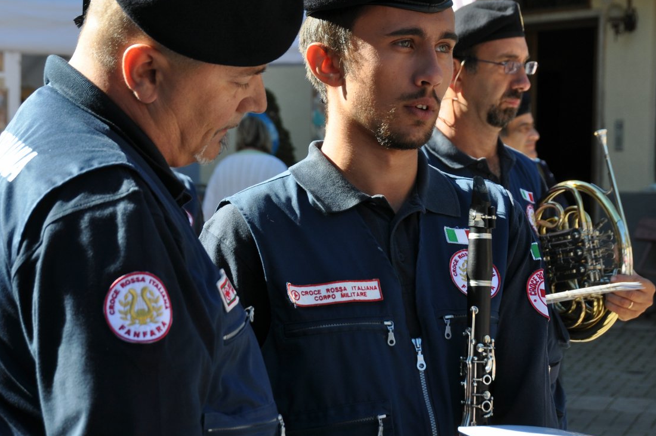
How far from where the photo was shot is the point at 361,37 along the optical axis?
7.17 ft

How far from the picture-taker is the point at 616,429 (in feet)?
23.1

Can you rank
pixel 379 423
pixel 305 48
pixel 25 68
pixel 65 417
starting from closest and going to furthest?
pixel 65 417
pixel 379 423
pixel 305 48
pixel 25 68

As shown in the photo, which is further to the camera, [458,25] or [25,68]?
[25,68]

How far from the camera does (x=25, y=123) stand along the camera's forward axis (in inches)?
60.4

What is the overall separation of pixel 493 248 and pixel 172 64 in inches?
38.1

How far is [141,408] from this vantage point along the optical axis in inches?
51.3

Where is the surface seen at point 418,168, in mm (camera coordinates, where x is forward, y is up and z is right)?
(2283, 124, 224)

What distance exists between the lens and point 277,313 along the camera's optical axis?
200 cm

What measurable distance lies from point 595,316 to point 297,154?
8.53 metres

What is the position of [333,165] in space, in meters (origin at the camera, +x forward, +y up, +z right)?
(2.22, 0.13, 0.01)

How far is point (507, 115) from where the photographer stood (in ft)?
12.5

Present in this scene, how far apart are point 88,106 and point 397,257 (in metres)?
0.86

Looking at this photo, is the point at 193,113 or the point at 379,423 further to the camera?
the point at 379,423

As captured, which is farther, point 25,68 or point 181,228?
point 25,68

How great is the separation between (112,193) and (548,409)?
1235 mm

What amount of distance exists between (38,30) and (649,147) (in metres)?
8.31

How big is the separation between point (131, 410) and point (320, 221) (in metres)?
0.89

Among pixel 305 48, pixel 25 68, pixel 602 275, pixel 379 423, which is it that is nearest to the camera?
pixel 379 423

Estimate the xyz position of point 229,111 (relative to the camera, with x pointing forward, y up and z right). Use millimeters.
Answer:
(1635, 187, -173)

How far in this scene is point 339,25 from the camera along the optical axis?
221 cm

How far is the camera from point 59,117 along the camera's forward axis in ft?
4.89

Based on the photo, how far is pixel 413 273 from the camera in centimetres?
211
